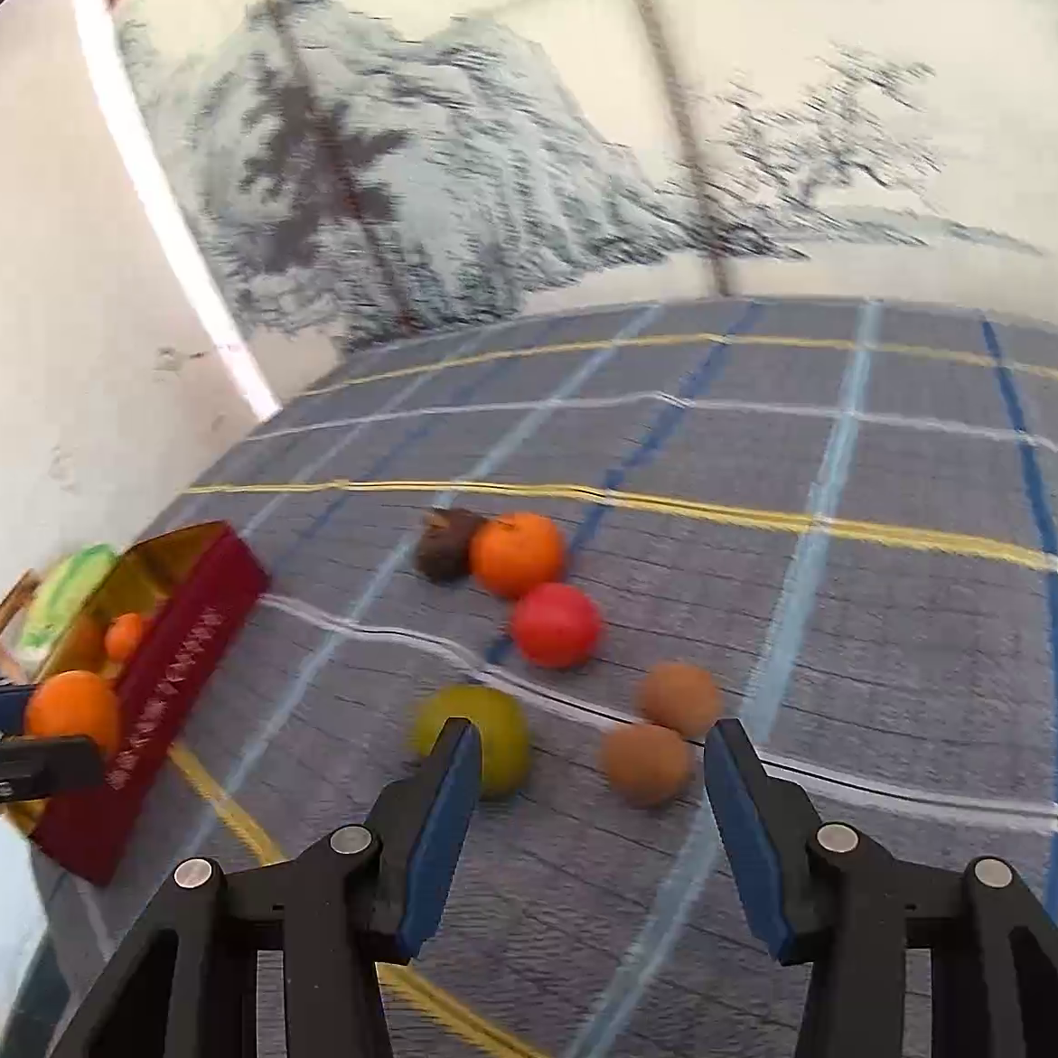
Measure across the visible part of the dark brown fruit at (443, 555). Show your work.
Real span ≈ 3.7 cm
Edges: (435, 582), (459, 508)
Span in the image = √((459 − 435)² + (582 − 508)²) = 78 px
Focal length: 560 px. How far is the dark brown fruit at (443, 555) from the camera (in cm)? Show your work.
Distance from the camera = focal length × real span / span in the image = 560 × 3.7 / 78 = 26.6 cm
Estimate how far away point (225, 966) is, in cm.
5.1
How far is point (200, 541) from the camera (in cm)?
31.8
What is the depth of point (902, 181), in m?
0.383
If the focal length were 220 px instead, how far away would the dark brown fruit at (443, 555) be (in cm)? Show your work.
Distance from the camera = focal length × real span / span in the image = 220 × 3.7 / 78 = 10.4 cm
